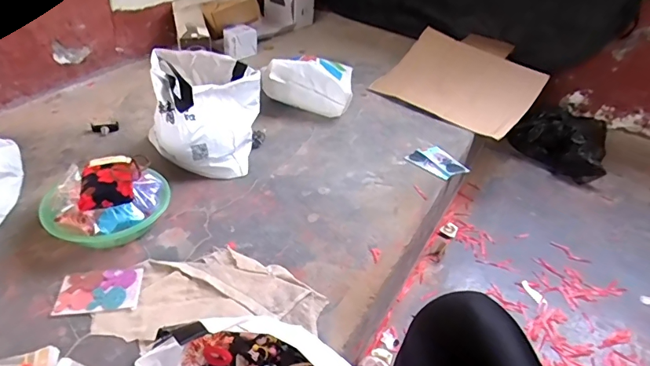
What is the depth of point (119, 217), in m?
0.854
